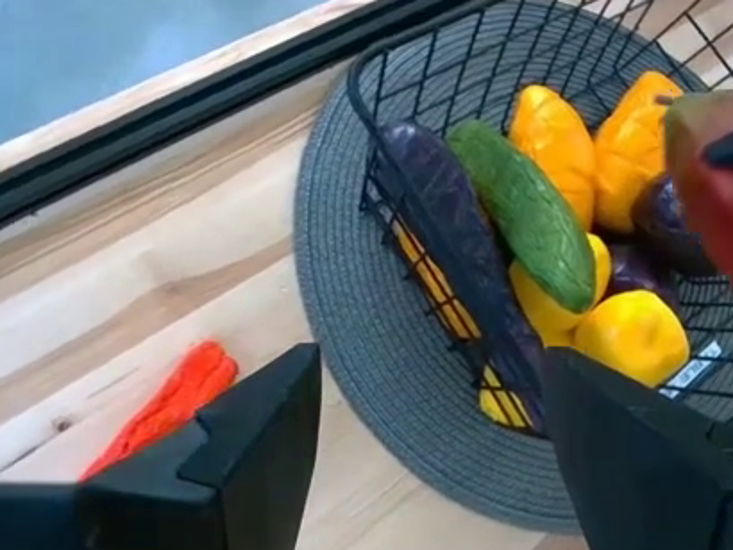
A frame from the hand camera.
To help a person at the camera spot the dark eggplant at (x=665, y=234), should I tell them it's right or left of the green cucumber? Right.
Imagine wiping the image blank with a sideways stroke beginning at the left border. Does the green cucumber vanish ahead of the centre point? No.
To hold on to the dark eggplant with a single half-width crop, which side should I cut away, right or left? Left.
